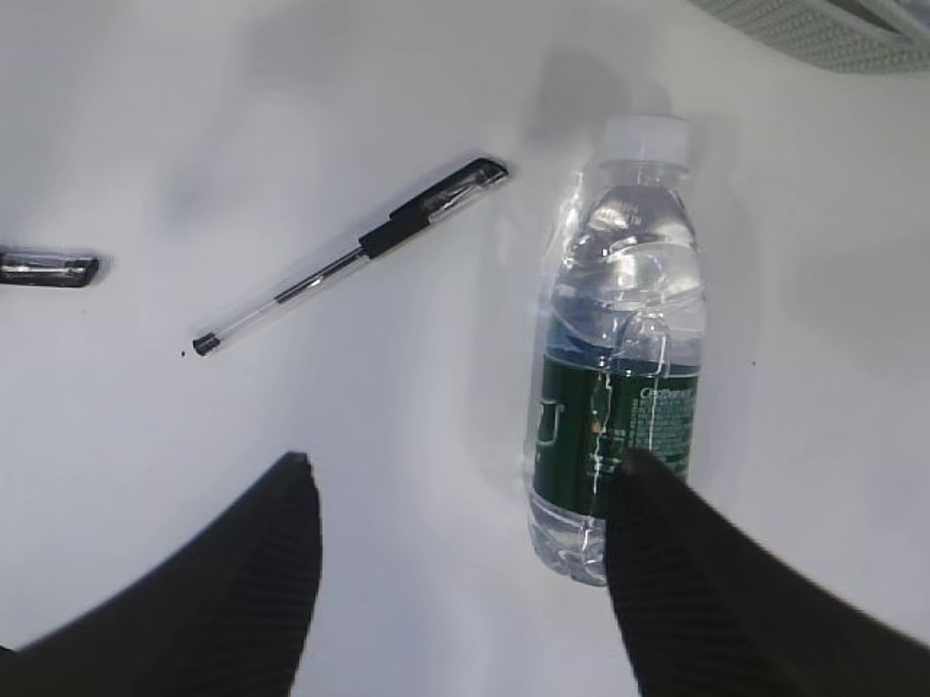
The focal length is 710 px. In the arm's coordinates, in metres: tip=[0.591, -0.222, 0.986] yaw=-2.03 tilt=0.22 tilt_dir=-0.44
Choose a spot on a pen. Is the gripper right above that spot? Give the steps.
Pen: pixel (349, 256)
Going straight down, the gripper lands at: (455, 291)
Offset right in the image ~ -0.046 m
Offset up in the image ~ 0.015 m
Image right, in the arm's axes = (cos(yaw), sin(yaw)) = (cos(-2.03), sin(-2.03)) = (-0.443, -0.896)
Image up, in the arm's axes = (-sin(yaw), cos(yaw)) = (0.896, -0.443)
Move = offset right * image right + offset up * image up = -0.046 * (-0.443, -0.896) + 0.015 * (0.896, -0.443) = (0.034, 0.035) m
New position = tip + move = (0.591, -0.222) + (0.034, 0.035) = (0.625, -0.187) m
Distance to move = sqrt(0.034**2 + 0.035**2) = 0.049 m
Lined up (within 0.02 m)? 0.049 >= 0.02, so no
